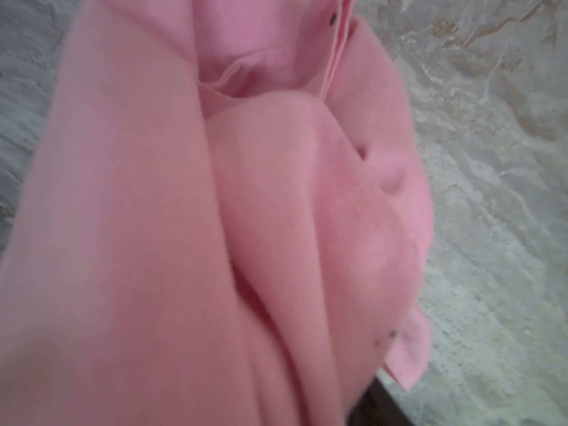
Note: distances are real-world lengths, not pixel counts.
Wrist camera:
Question: Now find how far pixel [492, 207] is from pixel [535, 137]. No need to be exact.
Answer: 64 millimeters

Question: Now find how far pixel [530, 157] is from pixel [432, 164]. No need to be exact.
Answer: 74 millimeters

Question: Now find how far pixel [479, 210] is from pixel [553, 75]. No need to be exact.
Answer: 124 millimeters

Question: depth from camera for pixel [530, 157]
No need to be exact.
Answer: 182 millimeters

Question: Work out how far pixel [553, 75] is from the camera's viewpoint. No need to be exact.
Answer: 195 millimeters

Question: i need the depth for pixel [479, 210]
No need to be exact.
Answer: 174 millimeters

Question: Give me the range from the camera to pixel [535, 137]. No need to be exact.
Answer: 185 millimeters

